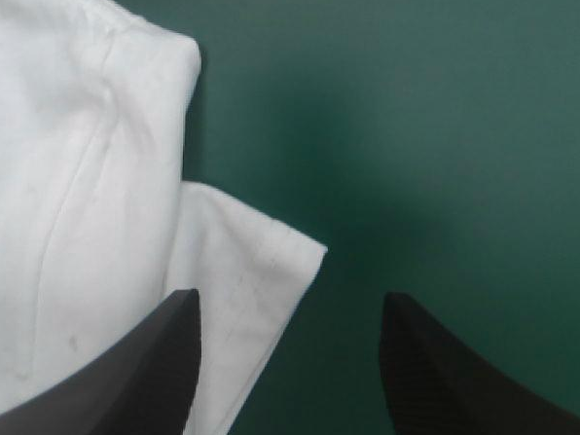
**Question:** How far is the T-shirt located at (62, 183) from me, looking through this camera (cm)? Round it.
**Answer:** 17 centimeters

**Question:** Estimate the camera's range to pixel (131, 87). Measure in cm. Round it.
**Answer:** 16 centimeters

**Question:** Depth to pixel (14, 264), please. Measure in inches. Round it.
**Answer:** 7 inches

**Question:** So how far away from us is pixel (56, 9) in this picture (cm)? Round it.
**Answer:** 16 centimeters

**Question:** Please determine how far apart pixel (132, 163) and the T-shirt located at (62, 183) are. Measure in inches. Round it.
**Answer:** 1 inch

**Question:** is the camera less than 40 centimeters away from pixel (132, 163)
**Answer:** yes

